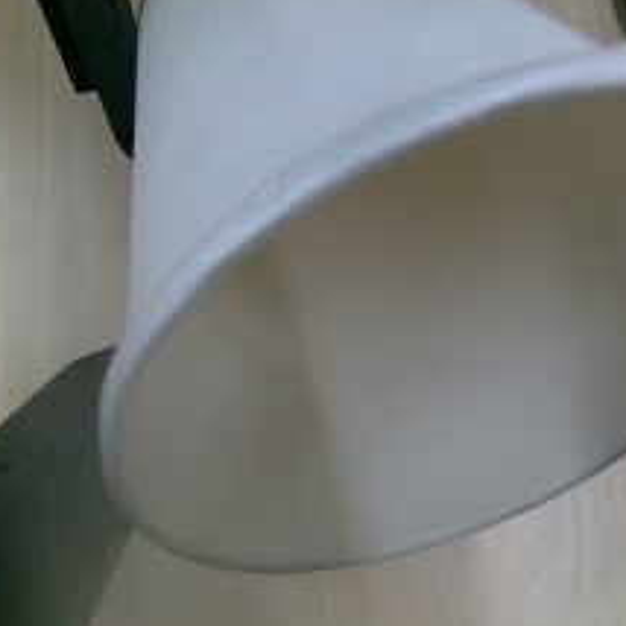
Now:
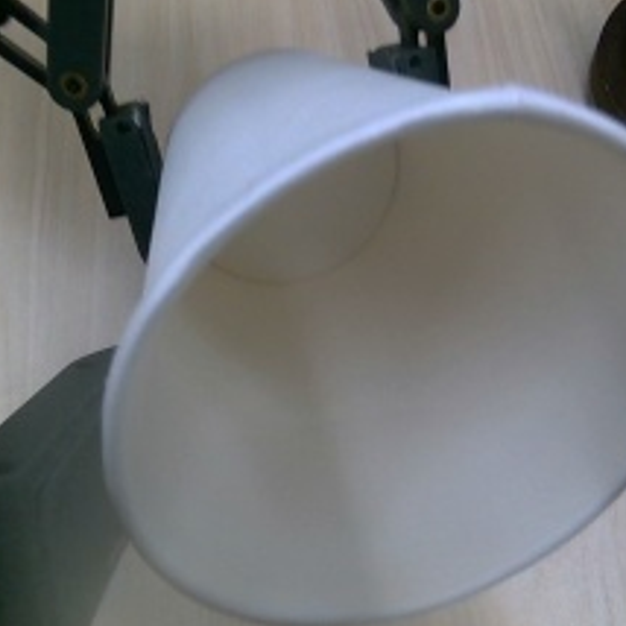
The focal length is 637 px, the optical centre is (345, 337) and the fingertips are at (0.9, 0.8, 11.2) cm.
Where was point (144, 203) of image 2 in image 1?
[118, 82]
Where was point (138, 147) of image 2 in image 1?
[108, 12]
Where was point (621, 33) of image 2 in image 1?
out of view
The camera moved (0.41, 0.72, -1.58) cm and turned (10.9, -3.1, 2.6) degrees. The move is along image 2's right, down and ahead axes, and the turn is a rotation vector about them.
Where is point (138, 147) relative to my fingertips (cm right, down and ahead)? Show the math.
Same point in image 1: (108, 12)
Lens distortion: too large to triangulate
Estimated depth ~ 12.9 cm
Right of the camera = (x - centre x) * depth / focal length = (138 - 345) * 12.9 / 637 = -4.2 cm
Down from the camera = (y - centre y) * depth / focal length = (147 - 337) * 12.9 / 637 = -3.8 cm
From the fingertips = (right, down, depth) - fingertips = (-4.2, -3.8, 12.9) - (0.9, 0.8, 11.2) = (-5.1, -4.6, 1.7) cm
Between the fingers? no
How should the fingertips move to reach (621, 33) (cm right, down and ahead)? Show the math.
Same point in image 1: out of view, so can't triangulate
Estimated depth ~ 24.1 cm
Right of the camera = (x - centre x) * depth / focal length = (621 - 345) * 24.1 / 637 = 10.4 cm
Down from the camera = (y - centre y) * depth / focal length = (33 - 337) * 24.1 / 637 = -11.5 cm
From the fingertips = (right, down, depth) - fingertips = (10.4, -11.5, 24.1) - (0.9, 0.8, 11.2) = (9.5, -12.3, 12.9) cm
Between the fingers? no
